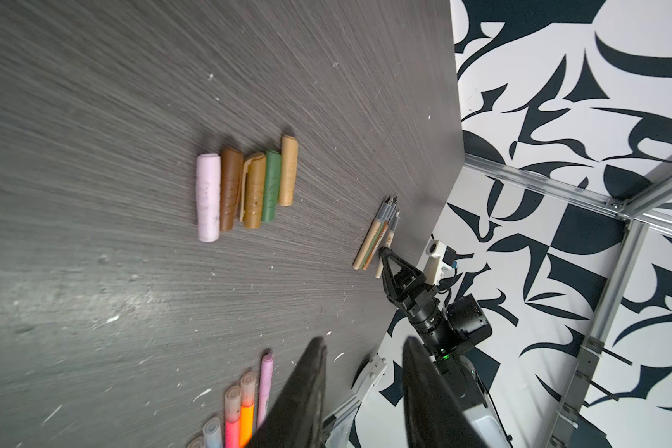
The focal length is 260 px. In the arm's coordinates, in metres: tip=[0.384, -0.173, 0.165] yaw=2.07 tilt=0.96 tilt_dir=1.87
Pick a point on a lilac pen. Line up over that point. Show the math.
Lilac pen: at (266, 366)
Going straight down, the gripper lands at: (164, 203)
Error right in the picture: about 0.017 m
Error up in the picture: about -0.227 m
Picture right, in the arm's axes = (cos(yaw), sin(yaw)) = (cos(2.07), sin(2.07)) = (-0.479, 0.878)
Picture up, in the arm's axes = (-sin(yaw), cos(yaw)) = (-0.878, -0.479)
Move = error right * picture right + error up * picture up = 0.017 * (-0.479, 0.878) + (-0.227) * (-0.878, -0.479) = (0.191, 0.124) m
Target = tip + move = (0.384, -0.173) + (0.191, 0.124) = (0.575, -0.049) m
Distance to move = sqrt(0.191^2 + 0.124^2) = 0.228 m
Lined up to begin with (within 0.02 m)? 0.228 >= 0.02, so no
